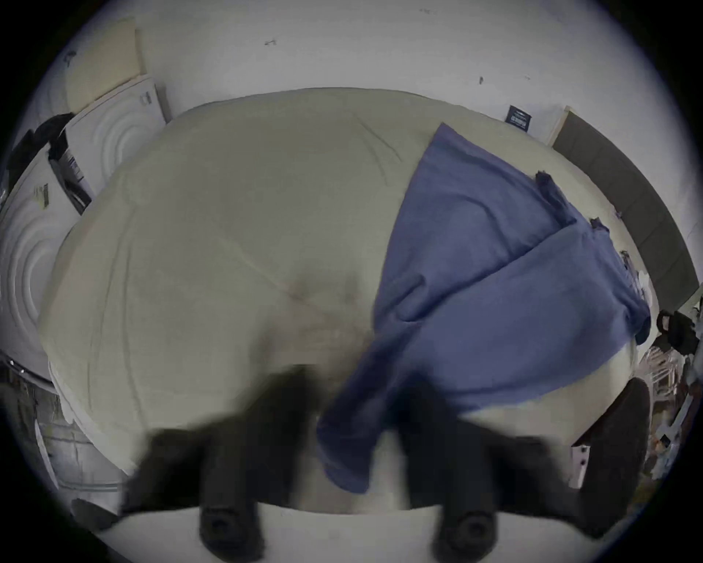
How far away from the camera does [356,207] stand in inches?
7.40

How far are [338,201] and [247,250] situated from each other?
0.317ft

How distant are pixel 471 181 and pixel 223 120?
1.933 ft

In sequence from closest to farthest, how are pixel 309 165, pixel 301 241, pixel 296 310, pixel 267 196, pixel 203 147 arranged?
pixel 296 310
pixel 301 241
pixel 267 196
pixel 309 165
pixel 203 147

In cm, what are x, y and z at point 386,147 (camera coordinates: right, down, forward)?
(5.0, -19.6, 25.9)

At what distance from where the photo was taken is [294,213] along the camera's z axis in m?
0.181

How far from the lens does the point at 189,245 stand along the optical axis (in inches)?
6.38

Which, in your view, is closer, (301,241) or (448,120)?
(301,241)

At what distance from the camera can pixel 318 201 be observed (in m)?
0.190

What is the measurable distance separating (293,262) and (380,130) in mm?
302

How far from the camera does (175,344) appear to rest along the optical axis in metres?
0.120

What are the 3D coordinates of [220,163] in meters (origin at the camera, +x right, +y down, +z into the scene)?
(-0.194, -0.175, 0.233)

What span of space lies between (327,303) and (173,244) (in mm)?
179

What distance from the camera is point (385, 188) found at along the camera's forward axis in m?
0.206

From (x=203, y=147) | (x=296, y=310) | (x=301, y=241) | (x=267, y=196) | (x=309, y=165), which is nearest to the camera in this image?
(x=296, y=310)

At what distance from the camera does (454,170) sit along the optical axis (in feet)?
0.788

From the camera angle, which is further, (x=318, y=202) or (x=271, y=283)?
(x=318, y=202)

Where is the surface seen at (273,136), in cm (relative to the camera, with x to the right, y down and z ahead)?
(-12.9, -24.0, 27.1)

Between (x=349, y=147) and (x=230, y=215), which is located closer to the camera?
(x=230, y=215)

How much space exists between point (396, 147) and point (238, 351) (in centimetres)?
31.8

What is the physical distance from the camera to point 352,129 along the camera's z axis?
11.38 inches

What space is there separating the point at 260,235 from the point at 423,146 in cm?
28.6

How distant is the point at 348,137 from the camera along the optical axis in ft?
0.887
